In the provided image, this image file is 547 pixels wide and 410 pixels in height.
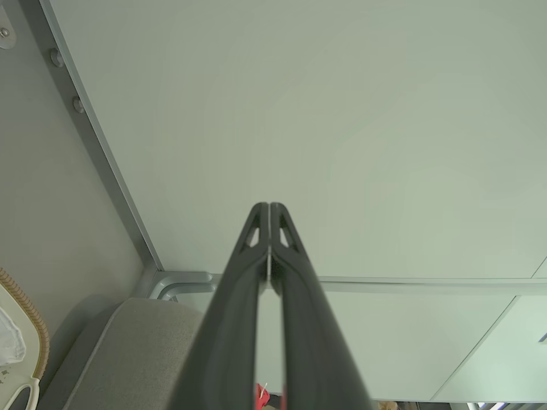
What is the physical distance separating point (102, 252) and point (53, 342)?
0.227 m

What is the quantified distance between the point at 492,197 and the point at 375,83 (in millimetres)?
378

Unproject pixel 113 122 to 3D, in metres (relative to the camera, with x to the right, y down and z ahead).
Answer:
(-0.346, -0.179, 0.579)

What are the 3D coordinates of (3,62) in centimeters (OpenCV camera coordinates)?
(-47.4, -25.0, 43.6)

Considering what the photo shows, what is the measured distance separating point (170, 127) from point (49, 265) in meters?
0.377

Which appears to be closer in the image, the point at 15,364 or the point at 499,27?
the point at 15,364

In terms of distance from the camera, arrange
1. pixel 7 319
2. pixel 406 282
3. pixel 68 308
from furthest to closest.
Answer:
1. pixel 406 282
2. pixel 68 308
3. pixel 7 319

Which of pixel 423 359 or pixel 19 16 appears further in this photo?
pixel 423 359

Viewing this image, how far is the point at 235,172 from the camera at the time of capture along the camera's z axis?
0.641m

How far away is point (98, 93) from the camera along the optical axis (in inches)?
21.27

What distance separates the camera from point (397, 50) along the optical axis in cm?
46.3

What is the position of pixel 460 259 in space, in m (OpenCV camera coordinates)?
(0.494, 0.145, 0.749)

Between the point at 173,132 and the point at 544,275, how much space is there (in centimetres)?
101.1

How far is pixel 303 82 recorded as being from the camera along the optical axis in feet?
1.674

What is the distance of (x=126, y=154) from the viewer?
2.048 ft

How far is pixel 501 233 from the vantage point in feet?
2.233

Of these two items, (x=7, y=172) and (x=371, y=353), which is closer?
(x=7, y=172)

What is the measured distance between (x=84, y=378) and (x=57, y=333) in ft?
0.395

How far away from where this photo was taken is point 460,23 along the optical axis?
0.430 m

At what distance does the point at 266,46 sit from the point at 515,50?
1.351 feet

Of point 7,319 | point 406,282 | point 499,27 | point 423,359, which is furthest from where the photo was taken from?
point 423,359

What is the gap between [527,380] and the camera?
108.4 cm

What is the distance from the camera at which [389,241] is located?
0.731m
